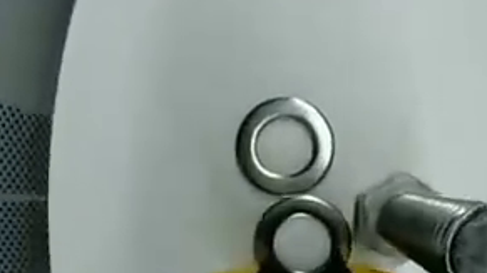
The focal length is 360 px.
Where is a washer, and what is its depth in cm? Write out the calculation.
Position in the image: (275, 109)
Opposite edges: (236, 145), (333, 145)
Size in pixels = 333 - 236 = 97 px
Physical size ~ 3.7 cm
Distance from the camera = focal length * physical size / size in pixels = 360 * 3.7 / 97 = 13.7 cm
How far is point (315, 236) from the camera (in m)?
0.13
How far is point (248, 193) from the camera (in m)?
0.13
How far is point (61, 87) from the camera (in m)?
0.14
